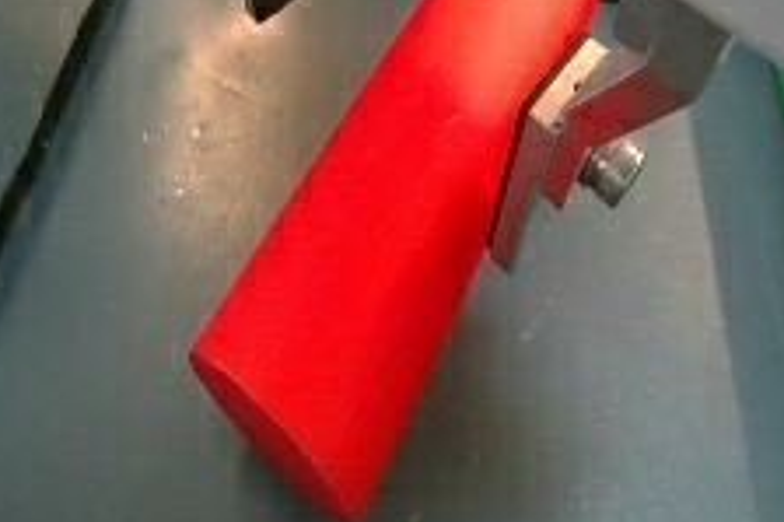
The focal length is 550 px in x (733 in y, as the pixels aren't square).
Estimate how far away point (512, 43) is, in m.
0.152
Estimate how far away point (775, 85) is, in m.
0.204
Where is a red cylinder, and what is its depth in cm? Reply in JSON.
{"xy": [323, 348], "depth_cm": 11.4}
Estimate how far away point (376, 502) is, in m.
0.146
